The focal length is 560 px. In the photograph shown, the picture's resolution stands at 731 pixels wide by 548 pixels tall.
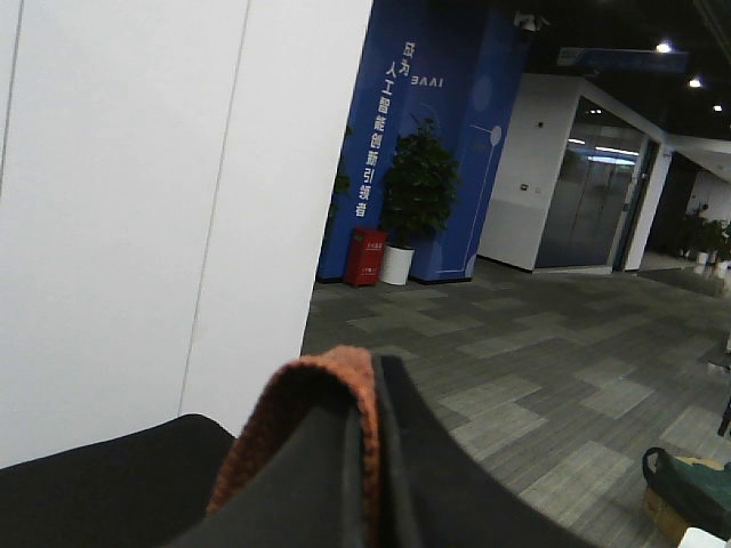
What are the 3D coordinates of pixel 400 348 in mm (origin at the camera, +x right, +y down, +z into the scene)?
(249, 671, 3790)

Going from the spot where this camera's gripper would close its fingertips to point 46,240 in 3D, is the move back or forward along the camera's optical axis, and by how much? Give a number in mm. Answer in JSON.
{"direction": "forward", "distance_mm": 819}

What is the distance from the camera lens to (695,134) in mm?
7145

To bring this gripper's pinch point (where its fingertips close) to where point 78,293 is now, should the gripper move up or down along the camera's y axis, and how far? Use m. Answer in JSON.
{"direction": "down", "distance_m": 0.048}

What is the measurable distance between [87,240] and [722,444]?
3573 millimetres

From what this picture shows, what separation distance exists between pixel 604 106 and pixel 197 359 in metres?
6.802

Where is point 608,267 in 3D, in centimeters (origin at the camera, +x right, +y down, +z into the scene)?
(339.3, 25.9, 786.1)

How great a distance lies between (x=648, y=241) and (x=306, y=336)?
5733 millimetres

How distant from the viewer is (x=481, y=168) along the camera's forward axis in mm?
6052

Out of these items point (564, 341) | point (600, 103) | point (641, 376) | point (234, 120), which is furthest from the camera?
point (600, 103)

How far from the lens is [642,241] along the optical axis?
752.3 cm

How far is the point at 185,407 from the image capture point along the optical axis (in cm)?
126.4

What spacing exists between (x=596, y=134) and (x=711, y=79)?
1370mm

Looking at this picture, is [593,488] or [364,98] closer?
[593,488]

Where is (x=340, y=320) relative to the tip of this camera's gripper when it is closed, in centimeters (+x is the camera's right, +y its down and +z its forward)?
(-16.5, 49.4, 403.0)

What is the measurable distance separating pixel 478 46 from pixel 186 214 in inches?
200.10

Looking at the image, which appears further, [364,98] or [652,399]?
[364,98]

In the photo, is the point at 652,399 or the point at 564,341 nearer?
the point at 652,399

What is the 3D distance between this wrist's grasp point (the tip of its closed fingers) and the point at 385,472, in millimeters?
39

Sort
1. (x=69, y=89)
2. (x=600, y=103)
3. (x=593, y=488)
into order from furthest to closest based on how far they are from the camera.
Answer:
(x=600, y=103) → (x=593, y=488) → (x=69, y=89)

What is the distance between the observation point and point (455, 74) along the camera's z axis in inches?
220.47

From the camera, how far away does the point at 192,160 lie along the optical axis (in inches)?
43.49

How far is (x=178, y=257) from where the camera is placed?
1142 mm

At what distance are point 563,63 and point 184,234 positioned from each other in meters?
6.320

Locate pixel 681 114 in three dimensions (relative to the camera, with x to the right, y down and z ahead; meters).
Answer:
(4.011, -1.696, 7.182)

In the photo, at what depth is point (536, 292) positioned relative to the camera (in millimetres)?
6101

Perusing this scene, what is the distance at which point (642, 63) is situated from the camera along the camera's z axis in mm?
6018
